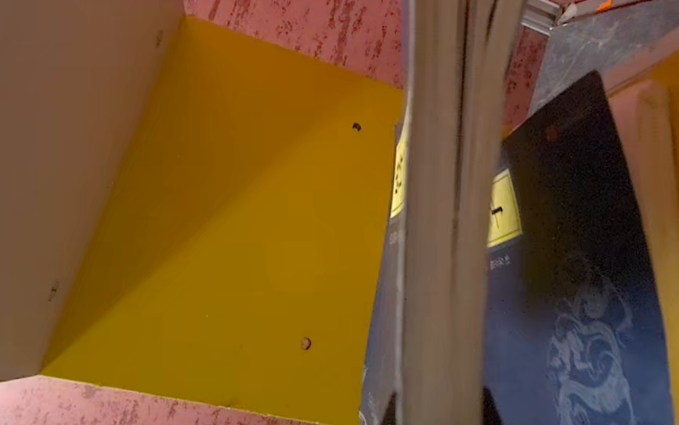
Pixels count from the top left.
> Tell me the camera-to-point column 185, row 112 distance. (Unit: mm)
343
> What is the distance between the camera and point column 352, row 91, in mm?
366
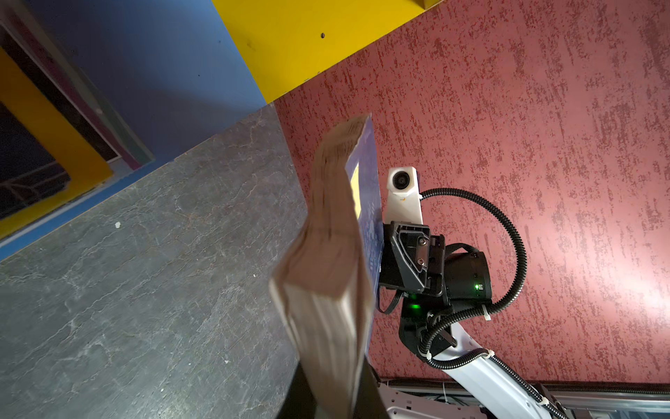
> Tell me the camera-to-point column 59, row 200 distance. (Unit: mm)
130
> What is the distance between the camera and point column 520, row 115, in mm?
536
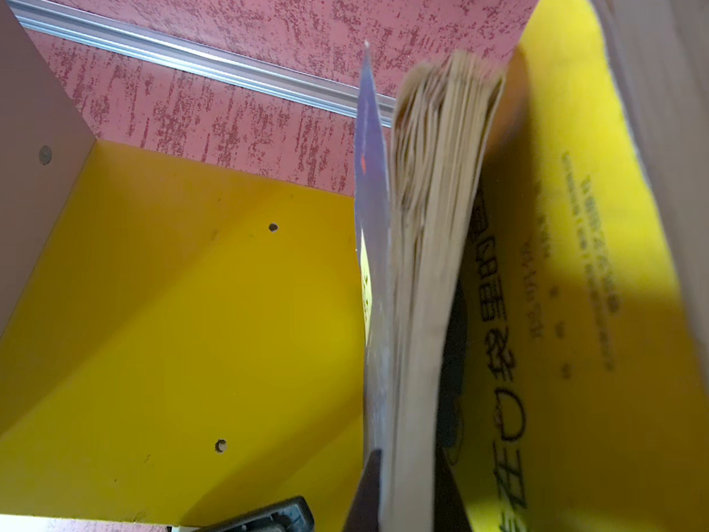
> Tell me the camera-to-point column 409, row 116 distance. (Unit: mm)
92
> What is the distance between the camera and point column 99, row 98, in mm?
618
